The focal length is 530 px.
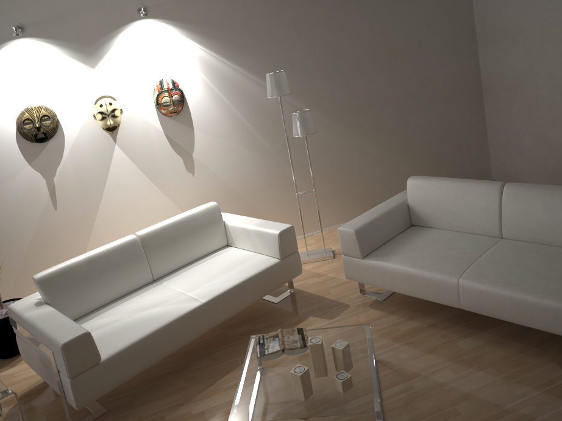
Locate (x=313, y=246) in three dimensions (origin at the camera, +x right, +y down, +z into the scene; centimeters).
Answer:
(30, 33, 506)

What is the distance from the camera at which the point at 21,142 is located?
4.29 m

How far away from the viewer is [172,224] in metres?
4.05

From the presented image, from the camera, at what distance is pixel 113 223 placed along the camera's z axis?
4.70 meters

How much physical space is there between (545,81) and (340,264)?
99.7 inches

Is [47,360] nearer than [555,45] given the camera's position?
Yes

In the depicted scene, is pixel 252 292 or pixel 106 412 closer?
pixel 106 412

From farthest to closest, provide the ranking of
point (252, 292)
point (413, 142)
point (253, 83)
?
point (413, 142) > point (253, 83) > point (252, 292)

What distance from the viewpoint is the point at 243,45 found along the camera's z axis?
4.68 metres

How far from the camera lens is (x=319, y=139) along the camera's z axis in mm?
5148

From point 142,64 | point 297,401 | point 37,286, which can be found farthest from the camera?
point 142,64

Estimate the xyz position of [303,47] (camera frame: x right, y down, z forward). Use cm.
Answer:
(21, -153, 487)

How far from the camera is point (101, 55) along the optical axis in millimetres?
4318

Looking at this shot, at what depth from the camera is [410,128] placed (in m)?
5.45

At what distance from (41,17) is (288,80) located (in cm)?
218

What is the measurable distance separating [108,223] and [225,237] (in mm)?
1115

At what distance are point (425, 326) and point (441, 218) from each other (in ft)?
2.57

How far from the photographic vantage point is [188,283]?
3777mm

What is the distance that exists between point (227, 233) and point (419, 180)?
1.55 m

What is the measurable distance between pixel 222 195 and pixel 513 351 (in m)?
2.75

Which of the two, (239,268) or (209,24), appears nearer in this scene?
(239,268)

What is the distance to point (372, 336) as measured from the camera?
3523 mm

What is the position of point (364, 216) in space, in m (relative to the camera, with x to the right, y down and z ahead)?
(0.60, 0.04, 3.88)
